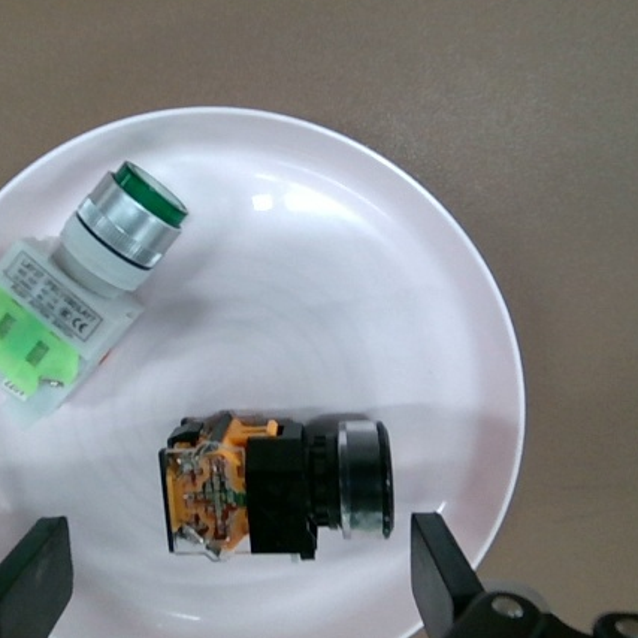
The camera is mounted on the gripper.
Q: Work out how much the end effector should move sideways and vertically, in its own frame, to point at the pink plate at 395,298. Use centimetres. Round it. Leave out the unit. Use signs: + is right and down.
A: [5, -6]
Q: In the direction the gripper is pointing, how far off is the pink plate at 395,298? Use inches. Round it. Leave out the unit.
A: 1
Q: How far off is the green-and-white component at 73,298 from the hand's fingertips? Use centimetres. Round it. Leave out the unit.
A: 8
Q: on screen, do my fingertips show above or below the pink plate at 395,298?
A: below
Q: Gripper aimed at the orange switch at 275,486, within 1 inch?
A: yes
